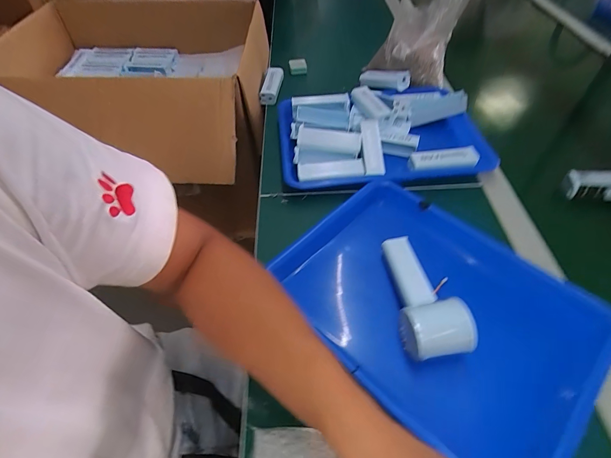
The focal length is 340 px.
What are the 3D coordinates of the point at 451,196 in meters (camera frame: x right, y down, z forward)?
(0.232, -0.052, 0.534)

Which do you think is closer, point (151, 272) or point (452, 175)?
point (151, 272)

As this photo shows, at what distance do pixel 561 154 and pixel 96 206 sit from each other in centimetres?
119.5

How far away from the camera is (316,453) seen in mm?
314

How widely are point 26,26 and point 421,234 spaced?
111.0cm

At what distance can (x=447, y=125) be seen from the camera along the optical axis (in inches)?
24.36

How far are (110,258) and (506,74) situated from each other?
1696 millimetres

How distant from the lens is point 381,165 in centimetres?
51.5

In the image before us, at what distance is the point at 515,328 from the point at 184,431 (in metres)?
0.42

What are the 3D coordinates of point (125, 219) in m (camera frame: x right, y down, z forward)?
(-0.130, -0.007, 0.244)

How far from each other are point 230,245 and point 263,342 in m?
0.10

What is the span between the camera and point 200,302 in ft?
0.96

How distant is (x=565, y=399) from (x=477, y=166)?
0.33m

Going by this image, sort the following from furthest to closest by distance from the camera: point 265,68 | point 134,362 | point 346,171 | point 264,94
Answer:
point 265,68, point 264,94, point 346,171, point 134,362

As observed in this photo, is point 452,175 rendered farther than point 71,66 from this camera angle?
No

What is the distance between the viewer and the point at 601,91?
2.690 feet

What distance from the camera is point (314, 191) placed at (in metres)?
0.52

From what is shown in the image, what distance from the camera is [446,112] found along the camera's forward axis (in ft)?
1.95

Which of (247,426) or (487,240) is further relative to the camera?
(487,240)

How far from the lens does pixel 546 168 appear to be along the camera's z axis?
1.04 m

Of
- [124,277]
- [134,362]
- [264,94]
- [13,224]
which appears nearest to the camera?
[13,224]

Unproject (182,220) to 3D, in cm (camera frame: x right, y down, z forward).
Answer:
(-11.1, -0.8, 30.3)

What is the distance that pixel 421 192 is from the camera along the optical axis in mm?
528
